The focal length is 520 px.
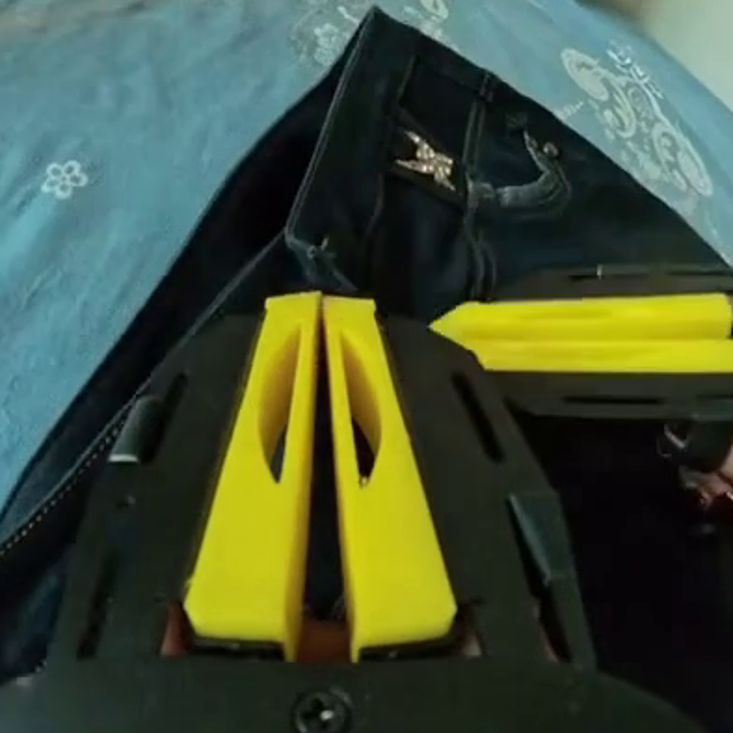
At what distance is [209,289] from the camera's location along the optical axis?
24.1 centimetres

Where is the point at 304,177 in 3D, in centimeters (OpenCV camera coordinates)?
(-3.5, -11.0, 29.0)

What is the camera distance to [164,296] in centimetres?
22.8

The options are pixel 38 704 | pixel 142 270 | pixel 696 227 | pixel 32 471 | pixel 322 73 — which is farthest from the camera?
pixel 696 227

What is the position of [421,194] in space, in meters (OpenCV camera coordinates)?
(0.039, -0.116, 0.343)

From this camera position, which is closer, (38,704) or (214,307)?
(38,704)

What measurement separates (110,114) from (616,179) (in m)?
0.482

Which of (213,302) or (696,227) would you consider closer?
(213,302)

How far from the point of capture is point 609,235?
454 mm

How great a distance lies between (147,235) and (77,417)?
0.390ft

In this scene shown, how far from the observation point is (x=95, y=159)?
0.897 feet

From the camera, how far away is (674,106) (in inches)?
27.89

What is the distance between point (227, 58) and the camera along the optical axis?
350mm

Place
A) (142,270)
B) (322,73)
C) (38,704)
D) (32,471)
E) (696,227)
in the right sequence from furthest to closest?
(696,227)
(322,73)
(142,270)
(32,471)
(38,704)

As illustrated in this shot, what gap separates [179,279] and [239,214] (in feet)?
0.166

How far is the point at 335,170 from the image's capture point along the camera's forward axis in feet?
0.988

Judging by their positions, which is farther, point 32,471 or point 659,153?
point 659,153

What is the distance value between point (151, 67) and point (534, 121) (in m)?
0.355

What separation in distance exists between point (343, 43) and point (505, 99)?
6.34 inches

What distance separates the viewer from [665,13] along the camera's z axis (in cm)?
77.6

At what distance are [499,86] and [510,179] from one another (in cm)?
10.8

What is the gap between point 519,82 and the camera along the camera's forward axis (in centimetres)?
52.3

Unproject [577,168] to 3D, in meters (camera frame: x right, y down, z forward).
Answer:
(0.212, -0.191, 0.472)
